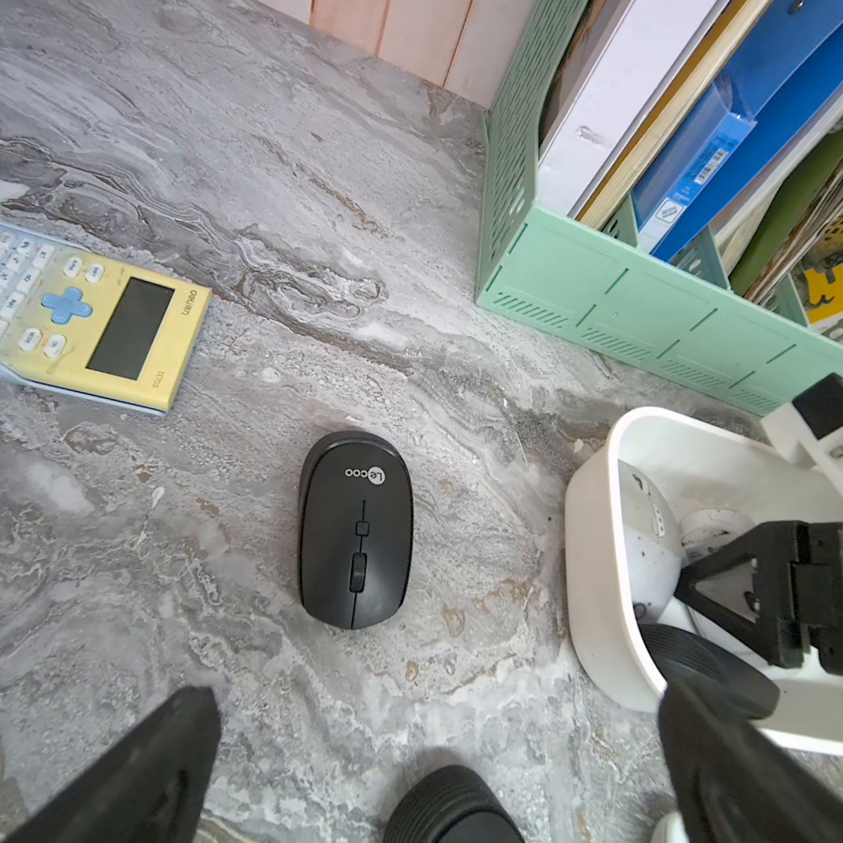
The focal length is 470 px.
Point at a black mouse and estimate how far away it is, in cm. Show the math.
Location: (354, 475)
Edge pixels: (300, 528), (412, 531)
Apparent span = sqrt((412 - 300)**2 + (531 - 528)**2) = 112 px
Physical span ~ 5.4 cm
Distance from the camera = focal length * physical span / apparent span = 470 * 5.4 / 112 = 22.7 cm
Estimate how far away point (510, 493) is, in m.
0.302
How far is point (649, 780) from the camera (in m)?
0.254
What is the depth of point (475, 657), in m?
0.249
